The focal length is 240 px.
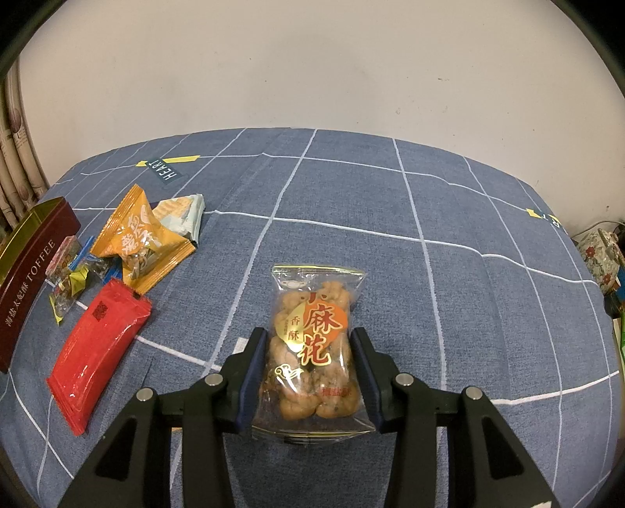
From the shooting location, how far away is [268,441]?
92 mm

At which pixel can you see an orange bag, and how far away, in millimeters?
(143,238), 139 millimeters

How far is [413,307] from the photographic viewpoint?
0.459 feet

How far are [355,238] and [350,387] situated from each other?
0.379 feet

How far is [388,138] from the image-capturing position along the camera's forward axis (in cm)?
33.2

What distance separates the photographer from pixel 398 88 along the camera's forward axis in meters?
0.269

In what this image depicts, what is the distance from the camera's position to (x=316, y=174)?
0.243 meters

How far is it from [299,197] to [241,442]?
19.6 cm

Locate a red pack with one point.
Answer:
(100, 344)

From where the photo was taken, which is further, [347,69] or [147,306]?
[347,69]

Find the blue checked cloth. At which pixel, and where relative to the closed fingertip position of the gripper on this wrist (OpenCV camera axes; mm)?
(430, 219), offset (111, -83, 68)

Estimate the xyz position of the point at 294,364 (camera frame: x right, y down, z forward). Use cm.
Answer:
(-0.6, 4.0, 9.7)

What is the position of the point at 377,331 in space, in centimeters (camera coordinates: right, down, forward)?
(4.0, 3.5, 13.0)

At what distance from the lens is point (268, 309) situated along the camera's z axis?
140mm

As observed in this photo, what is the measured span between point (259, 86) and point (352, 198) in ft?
0.925

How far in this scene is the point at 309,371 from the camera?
95 mm

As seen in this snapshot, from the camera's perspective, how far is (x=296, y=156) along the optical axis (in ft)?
0.903

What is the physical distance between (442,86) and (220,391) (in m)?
0.436

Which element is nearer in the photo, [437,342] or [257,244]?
[437,342]

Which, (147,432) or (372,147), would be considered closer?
(147,432)
